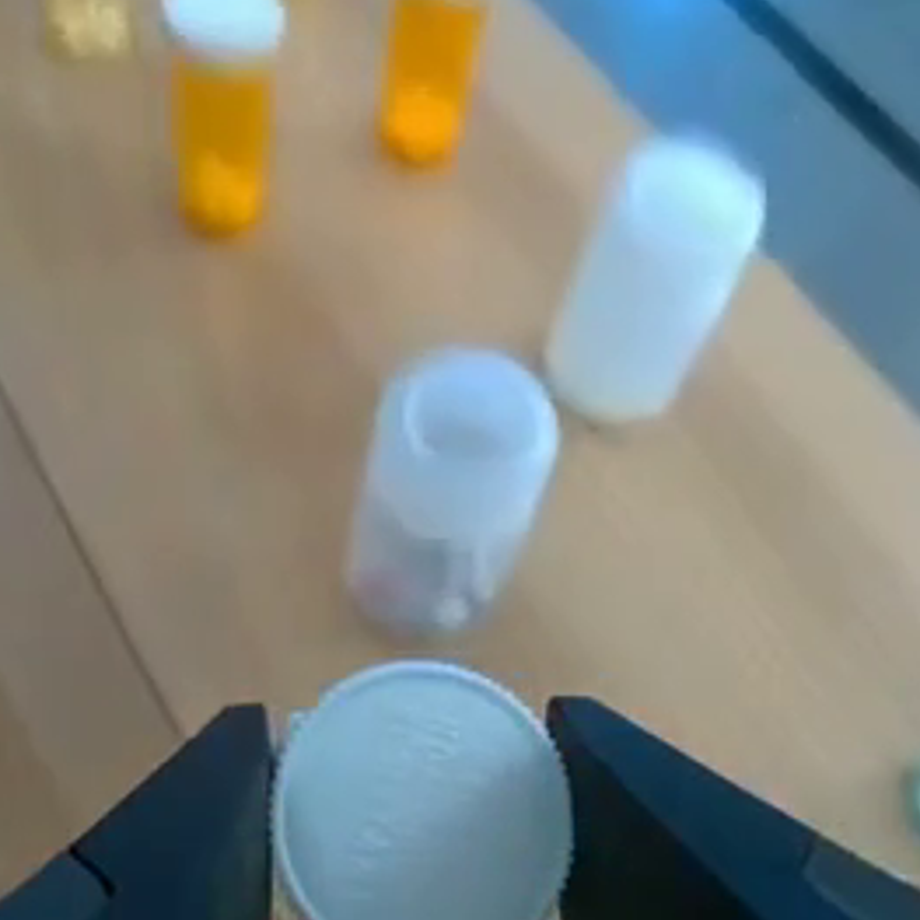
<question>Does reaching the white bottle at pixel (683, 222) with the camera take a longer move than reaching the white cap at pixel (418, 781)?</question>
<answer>Yes</answer>
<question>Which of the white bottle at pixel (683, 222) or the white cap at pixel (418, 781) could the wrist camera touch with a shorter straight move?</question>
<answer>The white cap</answer>
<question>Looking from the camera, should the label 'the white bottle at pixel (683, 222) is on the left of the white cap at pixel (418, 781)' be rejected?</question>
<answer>Yes</answer>
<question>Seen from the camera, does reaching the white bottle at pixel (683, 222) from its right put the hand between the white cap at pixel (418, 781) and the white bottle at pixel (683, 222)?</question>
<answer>No</answer>
